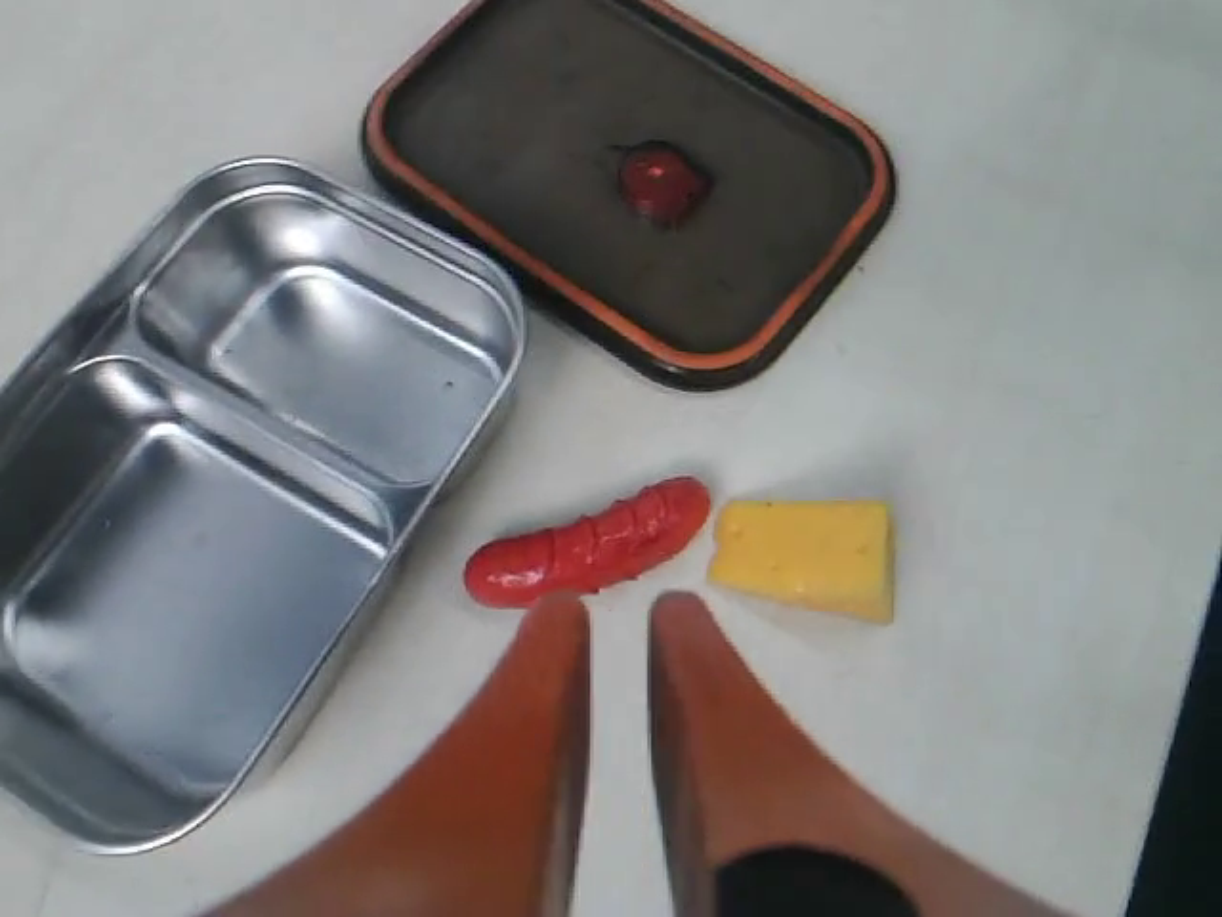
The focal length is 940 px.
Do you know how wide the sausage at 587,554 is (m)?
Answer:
0.026 m
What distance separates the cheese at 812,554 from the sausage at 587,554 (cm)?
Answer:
7.9 cm
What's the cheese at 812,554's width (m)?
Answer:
0.036 m
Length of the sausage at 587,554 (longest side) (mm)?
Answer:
93 mm
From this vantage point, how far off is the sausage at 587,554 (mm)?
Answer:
335 mm
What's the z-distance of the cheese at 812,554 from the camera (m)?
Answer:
0.330 m
